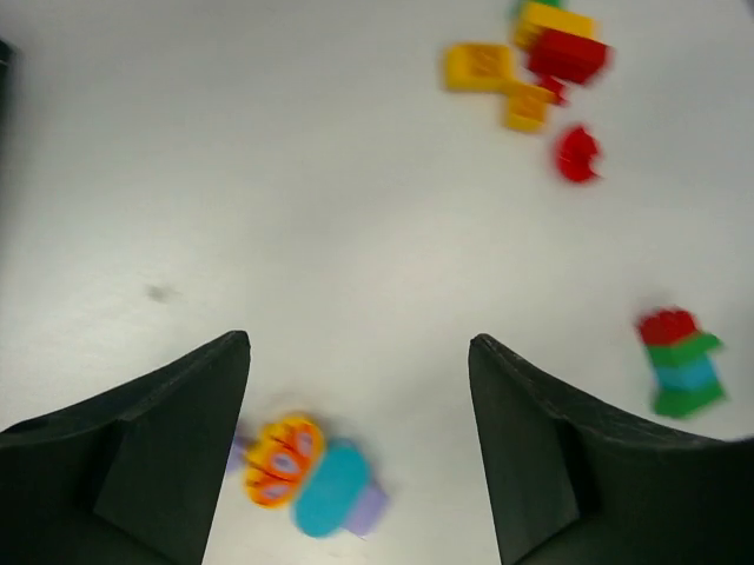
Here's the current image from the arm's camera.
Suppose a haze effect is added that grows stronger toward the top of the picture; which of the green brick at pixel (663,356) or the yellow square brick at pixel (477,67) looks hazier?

the yellow square brick

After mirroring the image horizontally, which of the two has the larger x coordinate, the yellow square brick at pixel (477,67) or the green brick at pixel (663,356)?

the yellow square brick

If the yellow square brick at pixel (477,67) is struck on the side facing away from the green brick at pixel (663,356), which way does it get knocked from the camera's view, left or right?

right

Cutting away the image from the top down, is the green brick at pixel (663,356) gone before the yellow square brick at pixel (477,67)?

no

